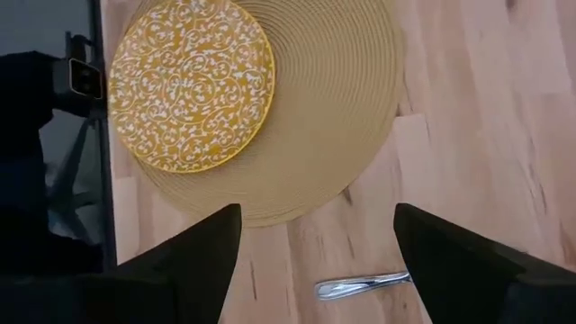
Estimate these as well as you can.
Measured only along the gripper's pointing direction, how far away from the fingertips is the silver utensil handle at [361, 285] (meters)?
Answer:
The silver utensil handle at [361, 285] lies ahead of the gripper tips, along the gripper axis, by 0.15 m.
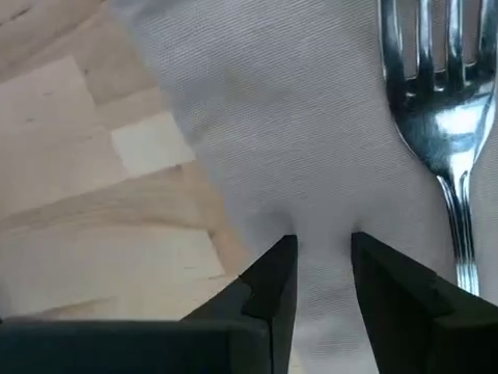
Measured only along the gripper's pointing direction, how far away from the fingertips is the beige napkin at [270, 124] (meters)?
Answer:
The beige napkin at [270, 124] lies ahead of the gripper tips, along the gripper axis, by 0.01 m.
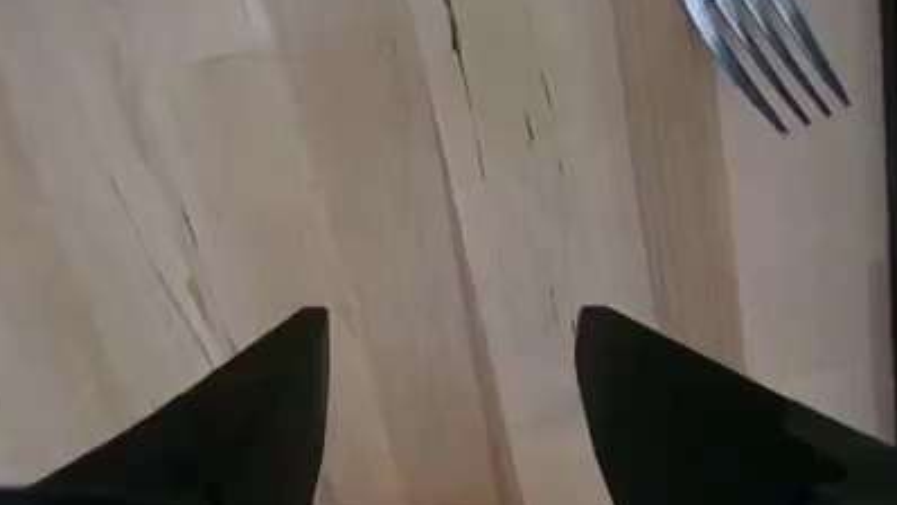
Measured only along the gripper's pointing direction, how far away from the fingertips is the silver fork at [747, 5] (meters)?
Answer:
The silver fork at [747, 5] lies ahead of the gripper tips, along the gripper axis, by 0.13 m.
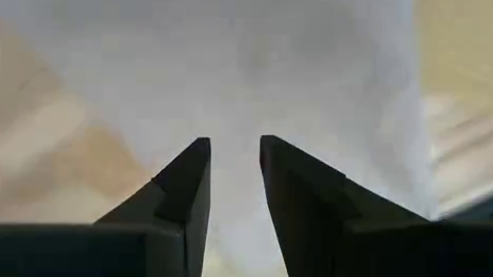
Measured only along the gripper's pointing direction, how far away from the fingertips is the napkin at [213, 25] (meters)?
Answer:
The napkin at [213, 25] lies ahead of the gripper tips, along the gripper axis, by 0.04 m.
